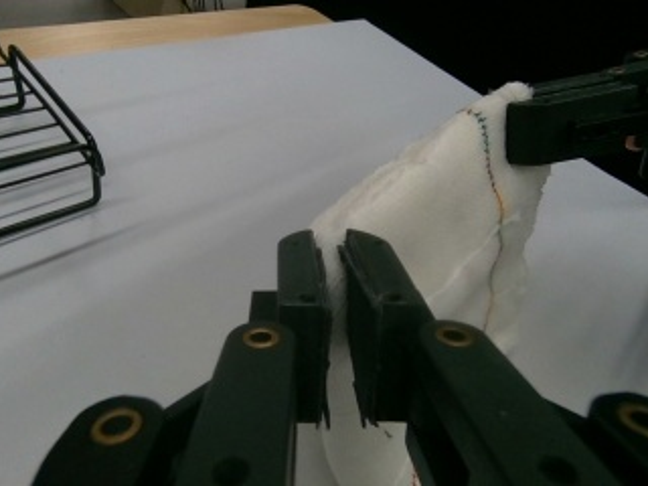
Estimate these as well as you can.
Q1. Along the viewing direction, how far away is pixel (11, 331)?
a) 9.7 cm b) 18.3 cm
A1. b

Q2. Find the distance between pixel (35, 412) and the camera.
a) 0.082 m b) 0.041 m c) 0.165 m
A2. c

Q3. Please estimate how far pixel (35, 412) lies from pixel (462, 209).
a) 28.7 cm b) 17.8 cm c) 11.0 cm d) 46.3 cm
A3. b

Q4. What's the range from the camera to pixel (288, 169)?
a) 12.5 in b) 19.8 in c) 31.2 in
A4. a

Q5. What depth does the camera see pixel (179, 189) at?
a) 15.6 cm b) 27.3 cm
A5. b

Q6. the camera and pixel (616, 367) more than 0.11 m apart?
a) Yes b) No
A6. a

